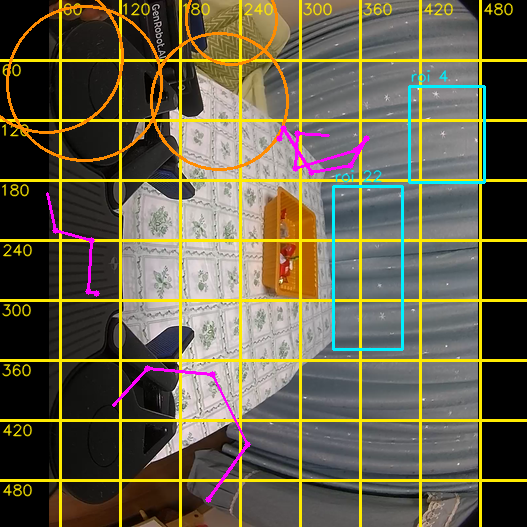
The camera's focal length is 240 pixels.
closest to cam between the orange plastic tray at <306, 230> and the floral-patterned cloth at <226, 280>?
the floral-patterned cloth
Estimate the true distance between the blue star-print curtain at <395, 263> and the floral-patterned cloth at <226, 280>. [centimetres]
73.0 cm
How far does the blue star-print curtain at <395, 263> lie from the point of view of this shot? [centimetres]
87.0 cm
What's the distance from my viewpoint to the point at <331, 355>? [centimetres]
108.8 cm
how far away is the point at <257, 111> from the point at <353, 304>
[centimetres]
85.5 cm
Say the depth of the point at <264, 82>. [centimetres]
124.9 cm
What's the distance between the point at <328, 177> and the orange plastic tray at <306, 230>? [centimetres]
46.9 cm
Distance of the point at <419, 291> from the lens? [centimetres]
83.8 cm
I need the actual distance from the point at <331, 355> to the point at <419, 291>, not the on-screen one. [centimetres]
51.2 cm
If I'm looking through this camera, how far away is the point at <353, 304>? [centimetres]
100.0 cm
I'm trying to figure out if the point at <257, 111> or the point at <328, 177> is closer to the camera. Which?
the point at <257, 111>
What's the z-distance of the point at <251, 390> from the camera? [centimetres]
51.5 cm
